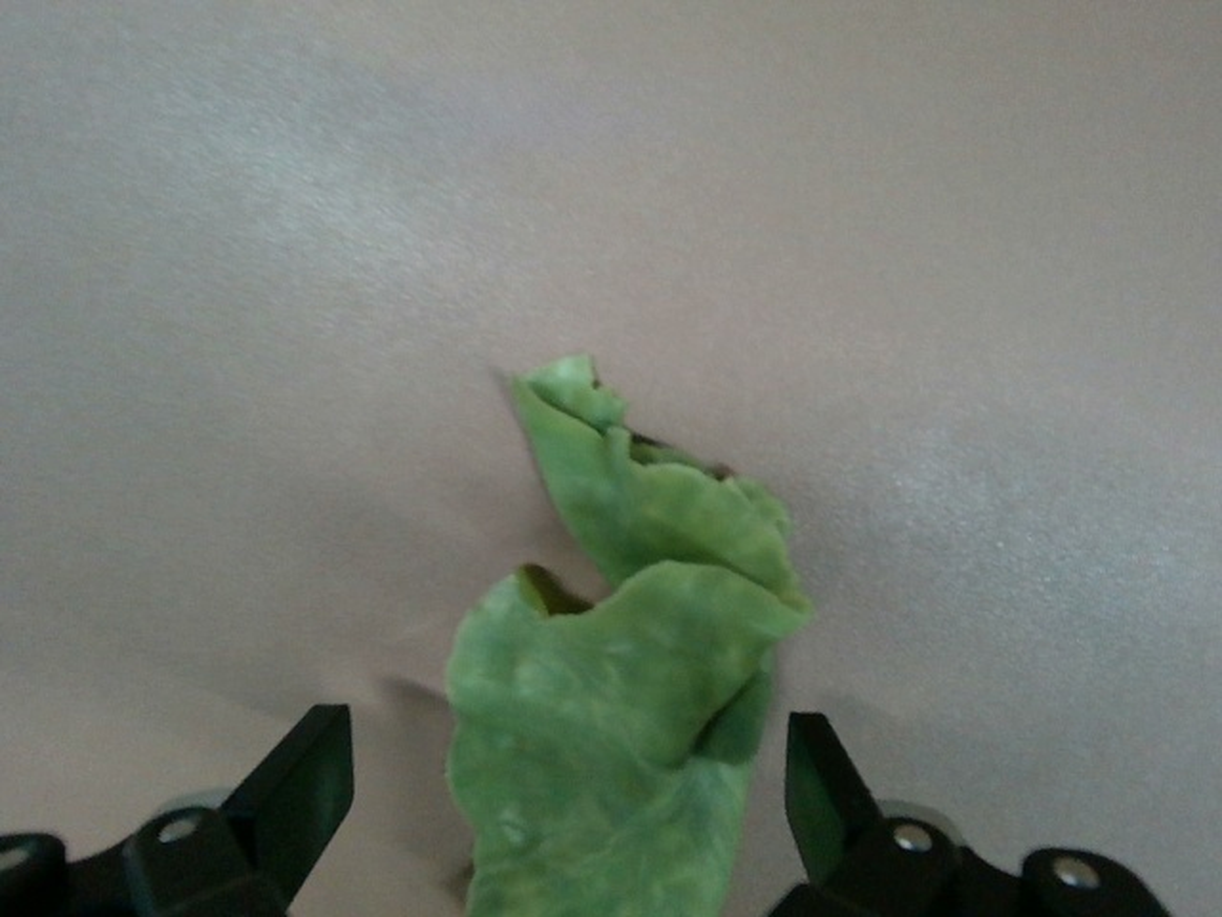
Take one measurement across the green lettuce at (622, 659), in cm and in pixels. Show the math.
Real size ≈ 6.6 cm
Edge pixels: (464, 622), (769, 693)
Size in pixels = sqrt((769 - 464)^2 + (693 - 622)^2) = 313 px
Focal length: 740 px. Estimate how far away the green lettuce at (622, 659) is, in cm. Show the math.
Distance from the camera = focal length * real size / size in pixels = 740 * 6.6 / 313 = 15.6 cm
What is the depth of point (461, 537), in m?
0.159
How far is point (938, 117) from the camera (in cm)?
14.6
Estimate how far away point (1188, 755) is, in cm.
16.6
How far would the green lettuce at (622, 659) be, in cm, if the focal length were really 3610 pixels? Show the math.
Distance from the camera = focal length * real size / size in pixels = 3610 * 6.6 / 313 = 76.1 cm
